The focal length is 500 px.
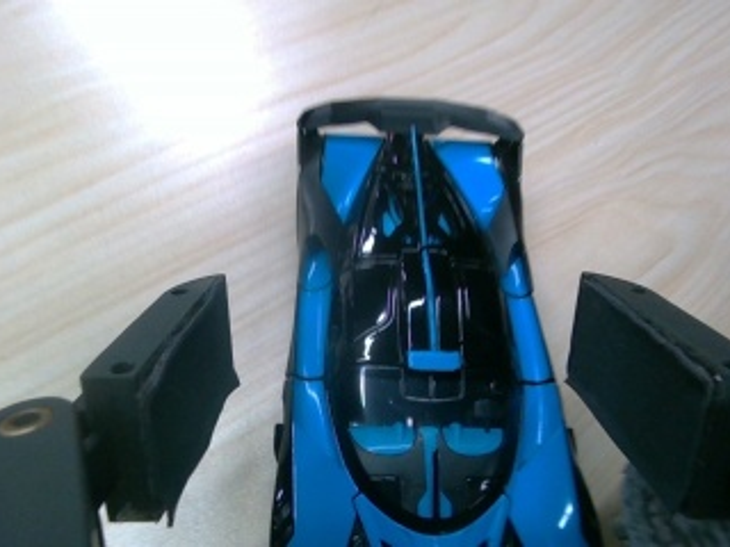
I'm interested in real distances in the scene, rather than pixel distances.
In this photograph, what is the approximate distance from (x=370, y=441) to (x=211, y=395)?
0.04 metres

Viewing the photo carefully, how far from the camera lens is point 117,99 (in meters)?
0.19

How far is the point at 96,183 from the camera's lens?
0.556 feet

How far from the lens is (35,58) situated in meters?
0.20

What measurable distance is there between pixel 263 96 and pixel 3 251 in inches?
4.29

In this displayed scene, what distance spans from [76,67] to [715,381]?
0.24 meters

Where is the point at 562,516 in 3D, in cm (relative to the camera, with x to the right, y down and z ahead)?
(4.1, 5.0, 10.3)

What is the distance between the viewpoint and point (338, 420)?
0.11 m

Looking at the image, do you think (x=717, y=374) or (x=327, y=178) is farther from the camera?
(x=327, y=178)

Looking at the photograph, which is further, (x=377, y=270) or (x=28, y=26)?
(x=28, y=26)

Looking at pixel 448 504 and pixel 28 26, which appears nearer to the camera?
pixel 448 504

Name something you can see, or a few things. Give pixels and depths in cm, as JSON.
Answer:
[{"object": "blue toy car", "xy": [425, 377], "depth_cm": 11.5}]

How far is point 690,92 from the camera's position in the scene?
0.23 meters

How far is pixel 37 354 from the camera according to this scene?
135 millimetres

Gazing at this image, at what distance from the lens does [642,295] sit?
88 millimetres

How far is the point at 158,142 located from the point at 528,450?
0.16 m

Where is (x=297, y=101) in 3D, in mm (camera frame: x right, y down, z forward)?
(-27, -70, 201)

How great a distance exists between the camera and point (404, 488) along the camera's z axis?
0.10 meters
